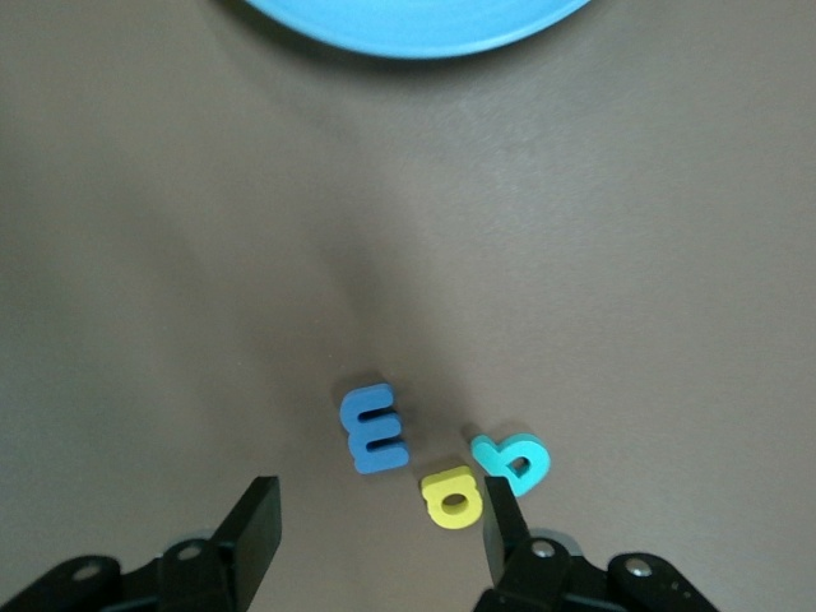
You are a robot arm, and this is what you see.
Viewed through the wrist-mounted camera, the blue plate located at [389, 28] is displaced vertically from the gripper's boresight by 15.7 centimeters up.
The fingertips would draw even with the blue plate located at [389, 28] after a forward move of 1.5 centimeters.
